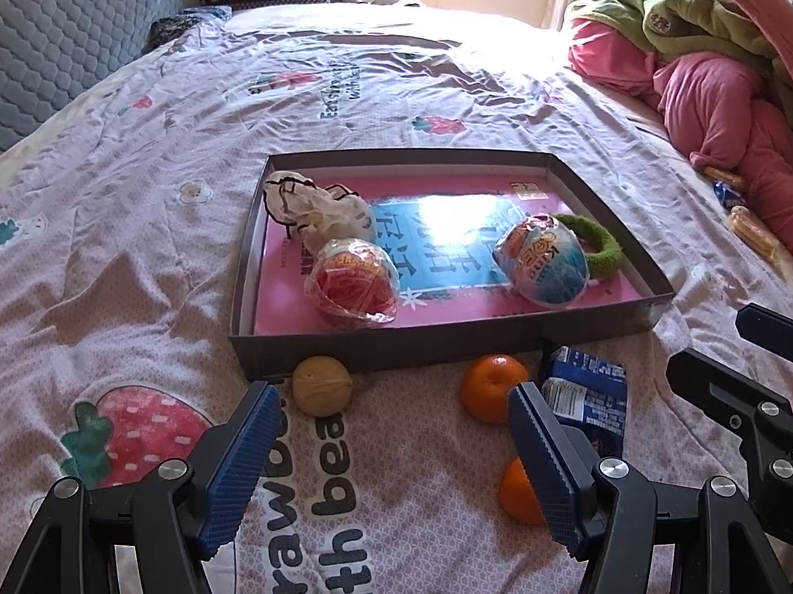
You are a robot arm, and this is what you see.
If you subtract the horizontal image position of the blue snack packet at (588, 395) from that of the walnut, measured from the left edge, is the result positive?
Answer:
No
With x increasing rightward, is the step dx from the blue snack packet at (588, 395) to the image centre positive?
Answer:
No
